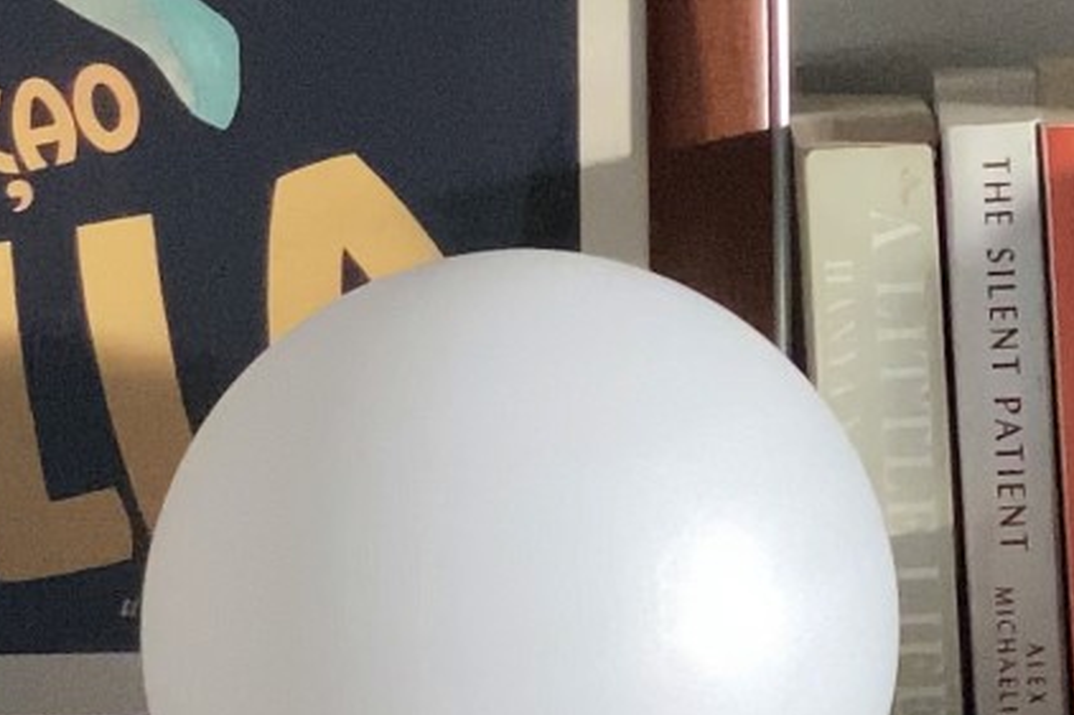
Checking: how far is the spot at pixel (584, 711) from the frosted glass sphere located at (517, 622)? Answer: approx 0.1 feet
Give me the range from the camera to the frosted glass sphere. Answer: 5.1 feet or so.
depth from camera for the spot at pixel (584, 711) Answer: Close to 5.1 feet.
